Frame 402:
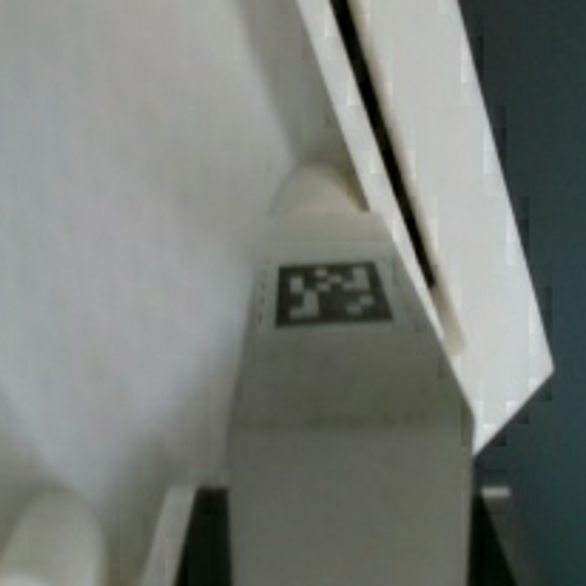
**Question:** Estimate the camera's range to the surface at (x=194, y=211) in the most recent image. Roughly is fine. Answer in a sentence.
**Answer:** The surface at (x=194, y=211) in the most recent image is at a depth of 0.15 metres.

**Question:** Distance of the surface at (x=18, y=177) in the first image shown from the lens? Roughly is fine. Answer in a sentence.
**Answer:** From where the picture was taken, the surface at (x=18, y=177) in the first image shown is about 0.14 metres away.

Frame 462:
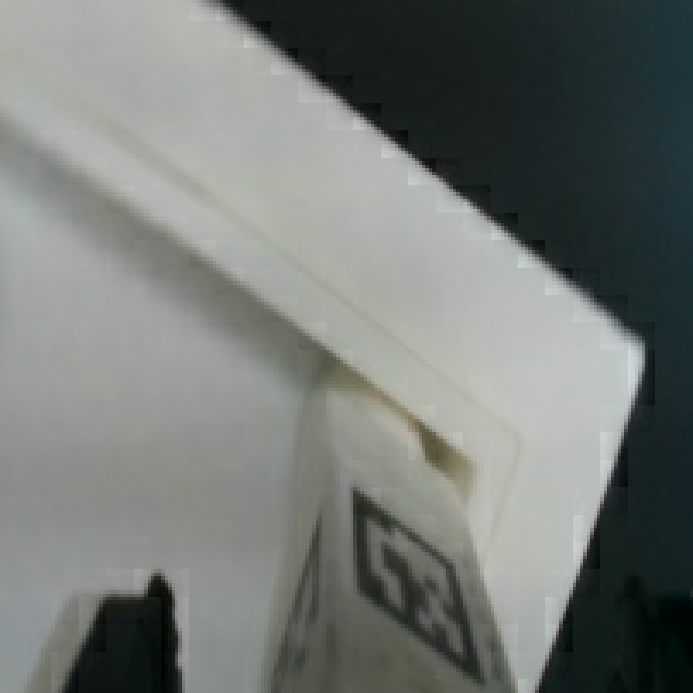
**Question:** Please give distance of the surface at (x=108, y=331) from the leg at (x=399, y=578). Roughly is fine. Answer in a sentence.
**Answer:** The 3D distance between the surface at (x=108, y=331) and the leg at (x=399, y=578) comes to 0.09 metres.

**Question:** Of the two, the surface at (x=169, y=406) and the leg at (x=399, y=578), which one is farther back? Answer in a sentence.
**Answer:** Out of the surface at (x=169, y=406) and the leg at (x=399, y=578), the one further from the camera is the surface at (x=169, y=406).

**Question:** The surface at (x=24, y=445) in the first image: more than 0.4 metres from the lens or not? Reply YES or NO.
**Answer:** NO.

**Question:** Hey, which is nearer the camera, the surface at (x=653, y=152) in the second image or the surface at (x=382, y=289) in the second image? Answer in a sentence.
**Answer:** In the depth comparison of the surface at (x=653, y=152) in the second image and the surface at (x=382, y=289) in the second image, the closer one is the surface at (x=382, y=289) in the second image.

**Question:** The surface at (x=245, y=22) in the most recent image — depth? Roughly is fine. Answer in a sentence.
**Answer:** The distance from the camera to the surface at (x=245, y=22) in the most recent image is 0.13 metres.

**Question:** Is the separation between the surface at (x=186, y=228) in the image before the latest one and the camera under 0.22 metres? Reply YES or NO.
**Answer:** YES.

